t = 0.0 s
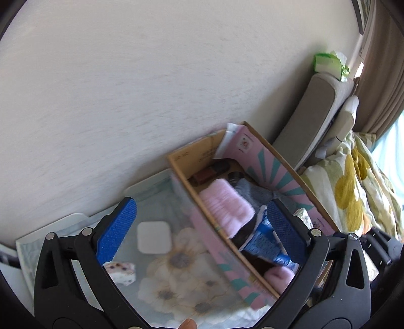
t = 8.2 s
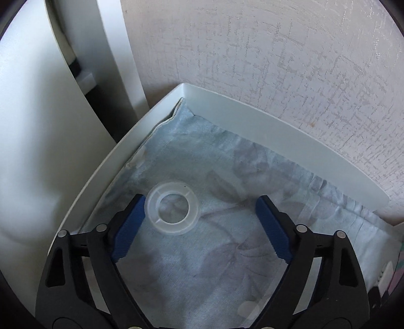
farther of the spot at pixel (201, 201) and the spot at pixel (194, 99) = the spot at pixel (194, 99)
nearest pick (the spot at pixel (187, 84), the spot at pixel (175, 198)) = the spot at pixel (175, 198)
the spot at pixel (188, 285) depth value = 84 mm
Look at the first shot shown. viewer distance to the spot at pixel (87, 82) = 85 mm
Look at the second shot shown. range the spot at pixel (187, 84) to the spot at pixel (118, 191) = 115 mm
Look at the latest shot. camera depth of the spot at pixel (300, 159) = 126 mm
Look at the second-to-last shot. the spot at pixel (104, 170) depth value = 169 mm
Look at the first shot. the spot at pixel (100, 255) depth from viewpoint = 56 mm
